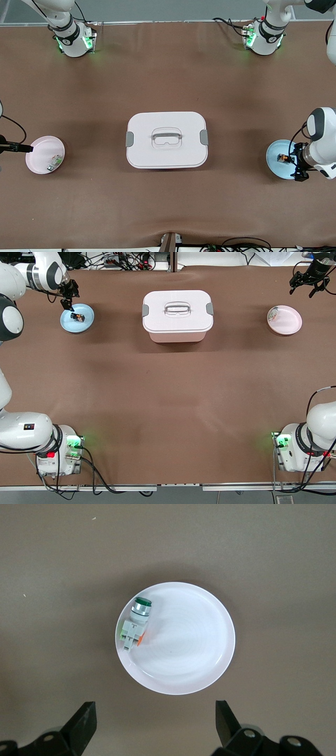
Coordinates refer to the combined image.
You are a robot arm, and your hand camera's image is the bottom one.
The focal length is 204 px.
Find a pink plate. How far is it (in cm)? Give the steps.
Position in the image: (183, 656)
Edge pixels: (115, 638), (235, 638)
Apparent size = 235 - 115 = 120 px
Physical size ≈ 18.4 cm
Distance from the camera = focal length × physical size / apparent size = 204 × 18.4 / 120 = 31.3 cm
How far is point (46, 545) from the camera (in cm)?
29.9
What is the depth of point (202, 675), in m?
0.34
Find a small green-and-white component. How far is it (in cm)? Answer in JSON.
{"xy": [135, 622], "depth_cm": 29.2}
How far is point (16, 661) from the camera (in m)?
0.36
